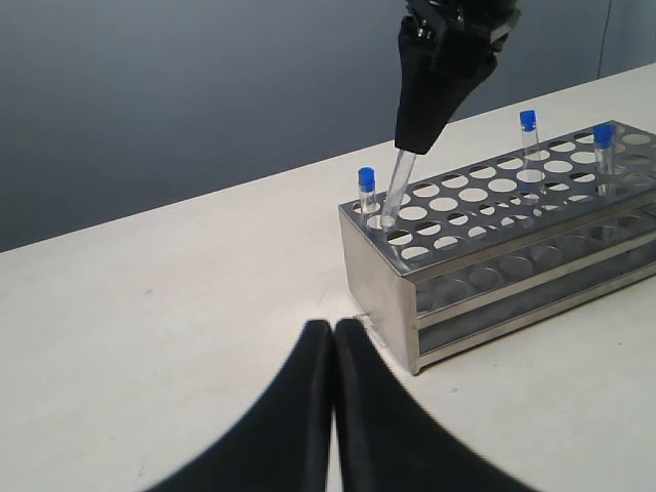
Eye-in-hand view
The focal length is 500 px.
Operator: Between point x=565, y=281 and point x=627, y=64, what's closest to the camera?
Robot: Point x=565, y=281, I think.
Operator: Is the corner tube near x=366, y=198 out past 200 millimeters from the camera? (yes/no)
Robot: yes
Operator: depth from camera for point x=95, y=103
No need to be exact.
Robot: I'd say 879 millimeters.
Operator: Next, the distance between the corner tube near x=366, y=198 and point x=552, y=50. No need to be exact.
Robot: My estimate is 991 millimeters.
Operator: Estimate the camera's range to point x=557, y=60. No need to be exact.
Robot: I'd say 1173 millimeters.
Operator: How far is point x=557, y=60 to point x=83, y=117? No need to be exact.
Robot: 1013 millimeters or so.
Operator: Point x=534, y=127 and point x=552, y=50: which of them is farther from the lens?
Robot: Probably point x=552, y=50.
